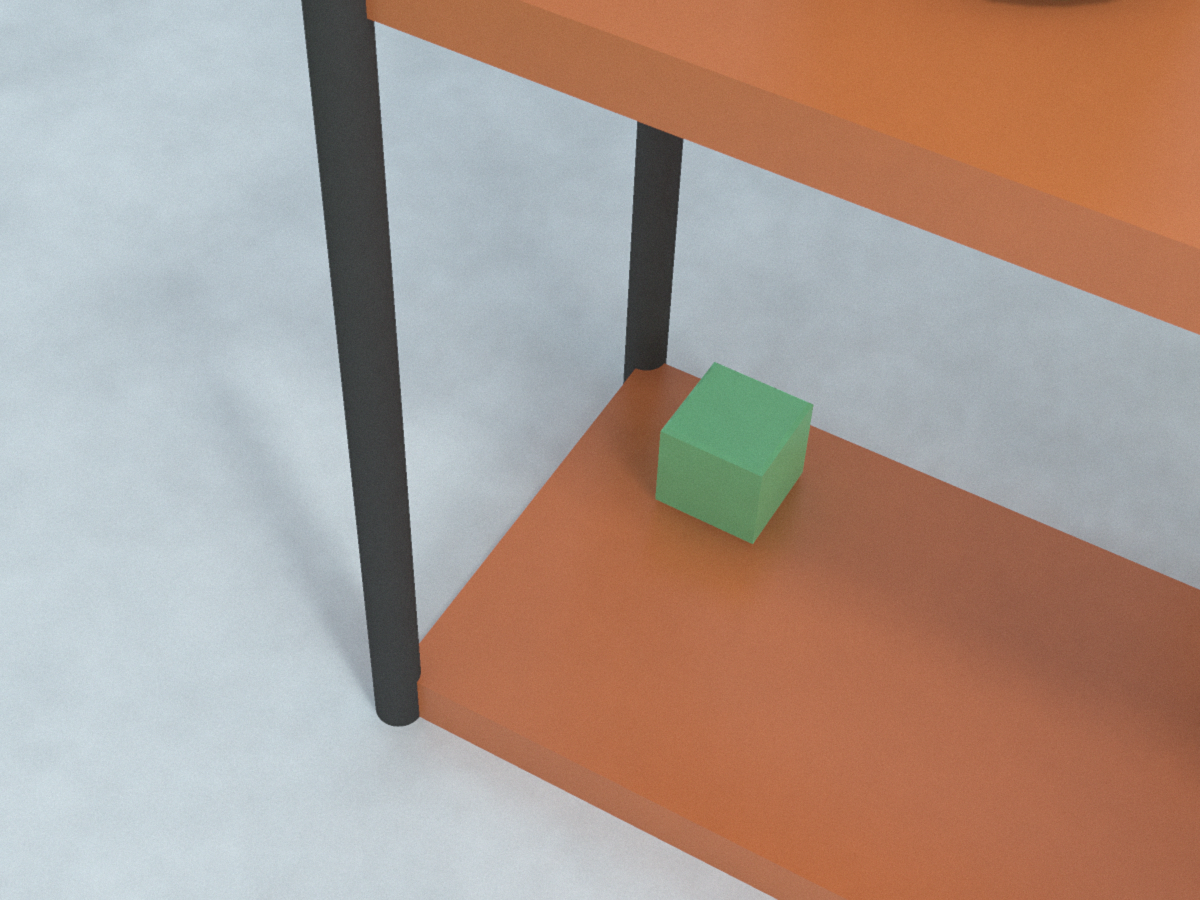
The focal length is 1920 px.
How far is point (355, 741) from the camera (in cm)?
57.5
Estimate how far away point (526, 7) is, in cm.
36.8
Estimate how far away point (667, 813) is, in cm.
54.4
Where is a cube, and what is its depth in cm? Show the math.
Pixel: (733, 451)
Edge pixels: (700, 519), (763, 383)
Span in the image = √((763 - 700)² + (519 - 383)²) = 150 px
Real span ≈ 4.7 cm
Distance from the camera = focal length · real span / span in the image = 1920 · 4.7 / 150 = 60.2 cm
